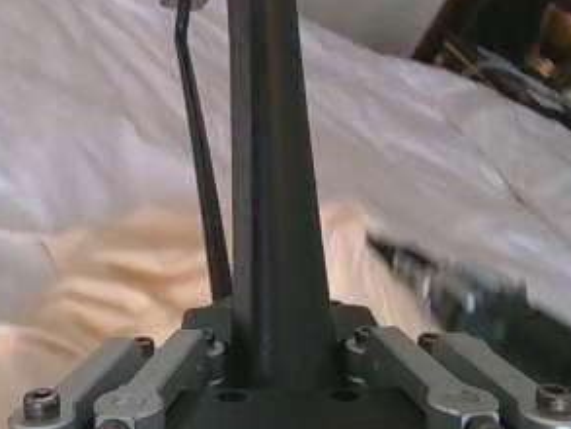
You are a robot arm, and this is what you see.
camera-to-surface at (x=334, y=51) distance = 166cm
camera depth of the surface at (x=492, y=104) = 168cm
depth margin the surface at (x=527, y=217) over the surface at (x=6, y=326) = 74cm
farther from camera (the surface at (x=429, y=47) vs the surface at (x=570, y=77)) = the surface at (x=429, y=47)
